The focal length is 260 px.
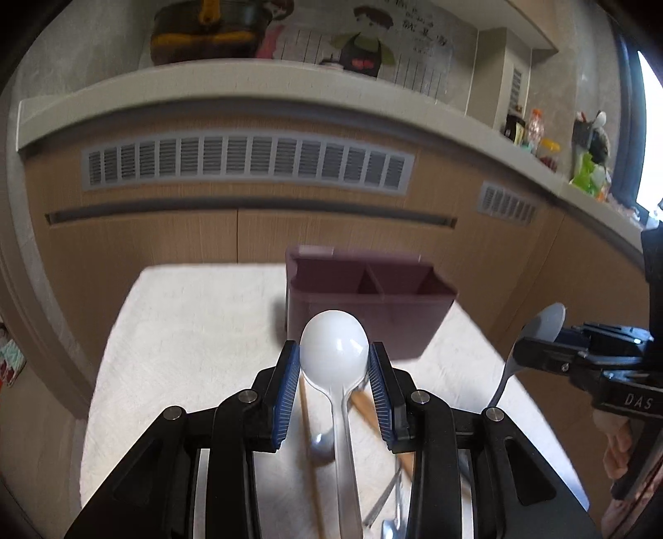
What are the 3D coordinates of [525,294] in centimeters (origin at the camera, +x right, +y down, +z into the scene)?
(66.1, 4.9, 69.1)

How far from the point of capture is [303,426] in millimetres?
218

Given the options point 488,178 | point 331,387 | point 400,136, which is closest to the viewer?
point 331,387

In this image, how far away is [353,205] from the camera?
0.434 metres

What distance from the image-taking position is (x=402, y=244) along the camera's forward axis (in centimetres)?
50.2

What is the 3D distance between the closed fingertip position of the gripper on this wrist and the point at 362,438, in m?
0.150

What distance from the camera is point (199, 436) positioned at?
2.41 inches

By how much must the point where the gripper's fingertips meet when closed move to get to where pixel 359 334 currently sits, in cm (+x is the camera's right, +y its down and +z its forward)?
(1.4, -0.7, 0.0)

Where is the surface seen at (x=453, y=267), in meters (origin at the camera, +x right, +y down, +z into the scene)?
(0.298, -0.032, 0.579)

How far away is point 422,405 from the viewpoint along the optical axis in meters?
0.074

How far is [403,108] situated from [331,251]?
264 millimetres

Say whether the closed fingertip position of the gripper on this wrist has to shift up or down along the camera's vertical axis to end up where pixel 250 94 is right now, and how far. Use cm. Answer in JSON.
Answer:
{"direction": "up", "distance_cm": 28.7}

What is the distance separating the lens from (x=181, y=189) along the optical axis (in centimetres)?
33.3

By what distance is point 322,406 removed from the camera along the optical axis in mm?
241

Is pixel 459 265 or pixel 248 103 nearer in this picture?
pixel 248 103

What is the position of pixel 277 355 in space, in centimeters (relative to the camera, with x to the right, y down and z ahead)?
(-6.5, 8.8, 28.5)

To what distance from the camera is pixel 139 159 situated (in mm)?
280

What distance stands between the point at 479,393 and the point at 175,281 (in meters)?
0.476

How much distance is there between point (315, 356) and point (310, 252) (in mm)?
177

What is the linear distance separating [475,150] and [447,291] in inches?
12.73

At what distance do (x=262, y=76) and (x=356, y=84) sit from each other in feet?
0.442

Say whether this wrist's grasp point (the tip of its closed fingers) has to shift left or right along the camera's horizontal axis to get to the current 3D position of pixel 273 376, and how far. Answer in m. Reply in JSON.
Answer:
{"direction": "left", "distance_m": 0.023}

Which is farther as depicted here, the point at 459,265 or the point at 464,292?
the point at 464,292

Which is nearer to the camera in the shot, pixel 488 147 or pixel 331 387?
pixel 331 387

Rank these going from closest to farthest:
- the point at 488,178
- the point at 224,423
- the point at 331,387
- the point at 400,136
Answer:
the point at 224,423
the point at 331,387
the point at 400,136
the point at 488,178

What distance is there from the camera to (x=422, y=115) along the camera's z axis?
1.099 ft

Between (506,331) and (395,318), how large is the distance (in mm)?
786
